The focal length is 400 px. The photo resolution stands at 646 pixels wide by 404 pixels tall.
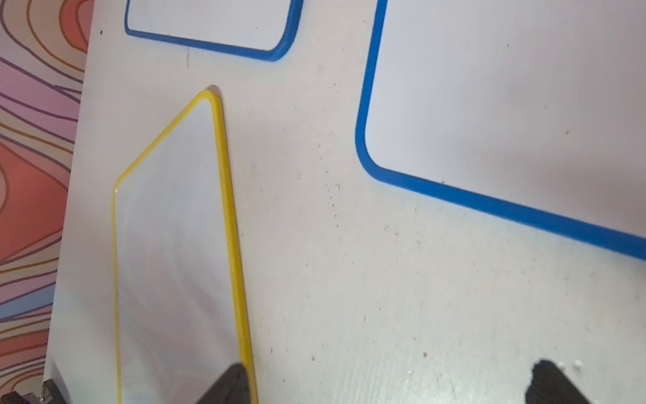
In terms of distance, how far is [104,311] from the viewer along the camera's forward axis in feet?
1.524

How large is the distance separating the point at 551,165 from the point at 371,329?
4.24 inches

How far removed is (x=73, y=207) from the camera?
574 mm

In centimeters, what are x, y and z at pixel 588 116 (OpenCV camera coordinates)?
(8.6, -2.5, 11.6)

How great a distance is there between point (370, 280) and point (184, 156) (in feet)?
0.698

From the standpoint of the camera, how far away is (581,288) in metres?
0.122

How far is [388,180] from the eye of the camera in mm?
182

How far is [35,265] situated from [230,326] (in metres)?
0.486

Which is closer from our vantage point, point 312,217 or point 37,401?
point 312,217

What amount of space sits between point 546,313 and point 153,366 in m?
0.328

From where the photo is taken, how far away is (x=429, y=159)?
0.164 meters

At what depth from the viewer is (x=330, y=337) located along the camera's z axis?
0.213 meters

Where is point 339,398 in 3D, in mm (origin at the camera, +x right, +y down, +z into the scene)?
(10, 87, 206)

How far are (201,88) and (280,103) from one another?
0.106 m

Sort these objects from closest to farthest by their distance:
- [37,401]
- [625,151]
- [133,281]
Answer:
[625,151] → [133,281] → [37,401]

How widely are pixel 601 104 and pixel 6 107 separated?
67.8cm

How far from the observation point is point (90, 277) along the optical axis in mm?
504

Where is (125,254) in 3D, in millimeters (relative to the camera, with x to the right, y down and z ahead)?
(-182, 43, 429)

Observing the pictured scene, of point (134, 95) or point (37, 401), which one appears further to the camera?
point (37, 401)

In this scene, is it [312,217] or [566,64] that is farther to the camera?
[312,217]

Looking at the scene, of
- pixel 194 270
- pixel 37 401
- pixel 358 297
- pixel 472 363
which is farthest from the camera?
pixel 37 401

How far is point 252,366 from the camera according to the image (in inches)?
10.38

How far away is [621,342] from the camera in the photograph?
0.372 ft
